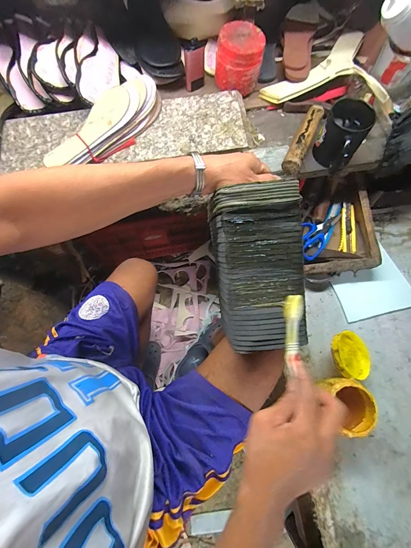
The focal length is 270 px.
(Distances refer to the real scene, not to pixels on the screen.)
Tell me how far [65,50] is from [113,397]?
681mm

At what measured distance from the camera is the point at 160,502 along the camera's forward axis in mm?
402

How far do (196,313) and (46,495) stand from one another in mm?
842

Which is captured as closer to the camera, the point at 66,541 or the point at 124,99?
the point at 66,541

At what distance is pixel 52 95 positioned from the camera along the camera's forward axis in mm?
556

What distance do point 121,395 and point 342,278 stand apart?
0.54 meters

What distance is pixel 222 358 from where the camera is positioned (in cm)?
44.4

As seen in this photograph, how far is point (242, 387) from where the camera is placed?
1.388 feet

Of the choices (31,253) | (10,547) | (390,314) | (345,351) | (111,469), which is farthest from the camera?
(31,253)

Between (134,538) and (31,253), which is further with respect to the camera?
(31,253)

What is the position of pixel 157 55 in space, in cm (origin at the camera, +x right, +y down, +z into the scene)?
(-12.0, -54.6, 67.2)

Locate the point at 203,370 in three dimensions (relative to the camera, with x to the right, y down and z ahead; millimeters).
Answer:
(-3, 165, 458)

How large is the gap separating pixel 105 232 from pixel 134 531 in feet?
2.57

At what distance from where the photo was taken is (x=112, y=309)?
0.63 m

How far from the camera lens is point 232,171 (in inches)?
14.24

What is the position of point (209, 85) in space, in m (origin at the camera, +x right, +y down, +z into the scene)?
(0.009, -0.452, 0.644)

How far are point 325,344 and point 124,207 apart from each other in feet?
1.67

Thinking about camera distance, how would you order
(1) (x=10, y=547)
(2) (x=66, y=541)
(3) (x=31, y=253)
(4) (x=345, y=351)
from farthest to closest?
(3) (x=31, y=253) > (4) (x=345, y=351) > (2) (x=66, y=541) > (1) (x=10, y=547)

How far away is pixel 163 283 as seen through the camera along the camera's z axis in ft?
3.66

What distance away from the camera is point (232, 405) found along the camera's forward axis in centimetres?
41.7

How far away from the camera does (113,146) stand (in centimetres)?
54.2

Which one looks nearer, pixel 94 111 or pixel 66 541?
pixel 66 541

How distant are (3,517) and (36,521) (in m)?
0.03
